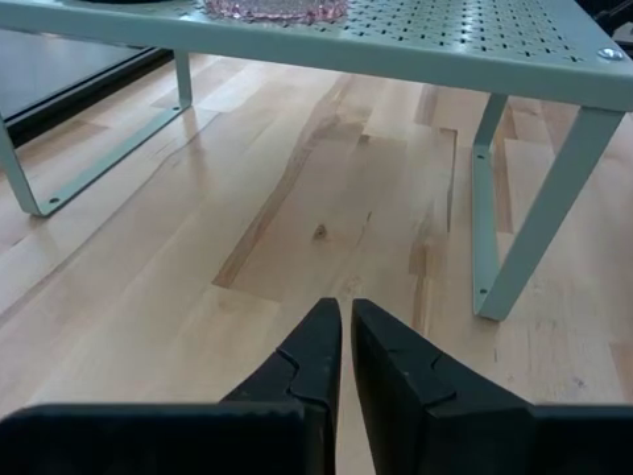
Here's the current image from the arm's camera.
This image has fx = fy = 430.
Is the surface at 433,65 in front of the surface at 32,137, as seen from the camera?
yes

Given the surface at 95,110 and the surface at 147,78, return the one farther from the camera.
the surface at 147,78

More than 20 centimeters between the camera and the surface at 538,148?
yes

what is distance of the surface at 30,272 to the camera
Report lengths in centimetres.
24.2 centimeters

What's the camera depth reading for the surface at 588,219? Report lengths in centimetres.
30.6 centimeters

Calculate the distance from the surface at 95,110 to the surface at 588,219. Report lengths in centimetres.
42.8 centimeters

